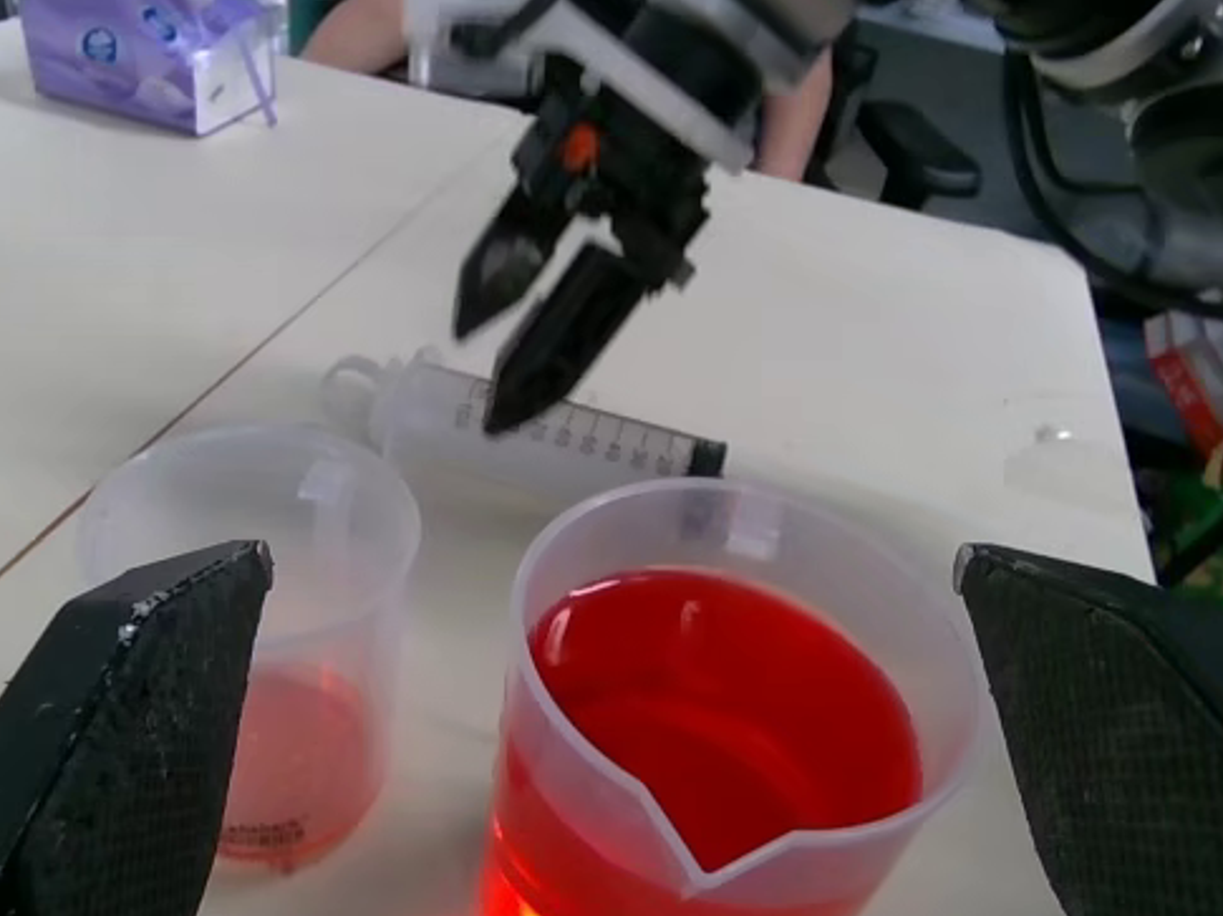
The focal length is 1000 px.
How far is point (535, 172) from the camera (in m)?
0.301
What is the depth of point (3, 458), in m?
0.352
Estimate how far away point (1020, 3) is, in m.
0.270
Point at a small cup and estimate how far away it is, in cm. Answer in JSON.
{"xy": [331, 510], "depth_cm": 25.5}
